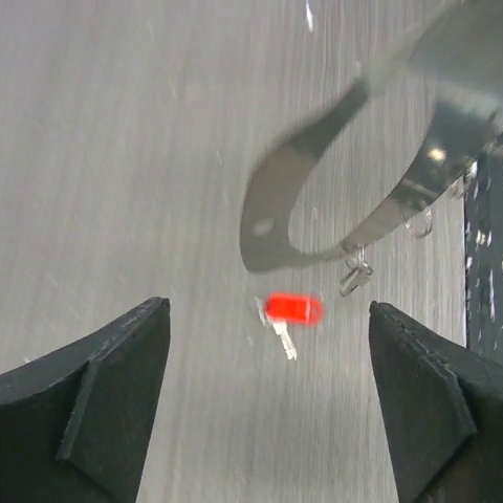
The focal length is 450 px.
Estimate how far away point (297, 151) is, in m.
0.432
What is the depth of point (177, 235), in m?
0.424
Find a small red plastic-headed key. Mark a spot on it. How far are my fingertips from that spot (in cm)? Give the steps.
Where the fingertips would meet: at (267, 308), depth ≈ 14.9 cm
Small red plastic-headed key: at (289, 308), depth ≈ 38.2 cm
Ahead = object depth − fingertip depth = 38.2 − 14.9 = 23.3 cm
Right of the fingertips ≈ 1.5 cm
Down from the fingertips ≈ 2.8 cm
Straight-line distance = √(ahead² + right² + down²) = √(23.3² + 1.5² + 2.8²) = 23.5 cm
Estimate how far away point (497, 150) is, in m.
0.399
